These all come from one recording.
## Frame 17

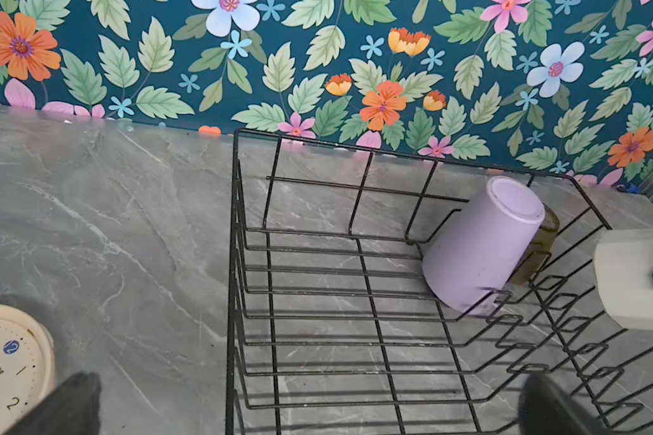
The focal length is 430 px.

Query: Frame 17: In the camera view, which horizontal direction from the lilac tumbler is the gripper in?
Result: left
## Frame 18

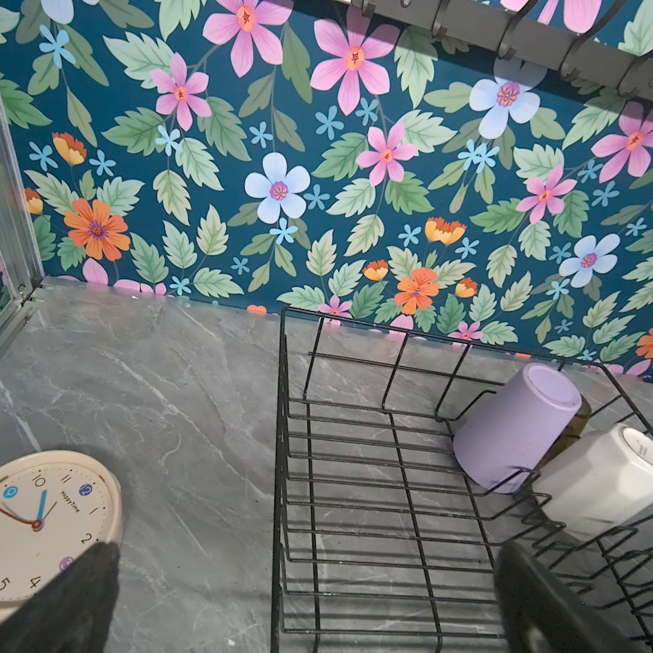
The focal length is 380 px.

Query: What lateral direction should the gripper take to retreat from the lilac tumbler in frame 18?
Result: left
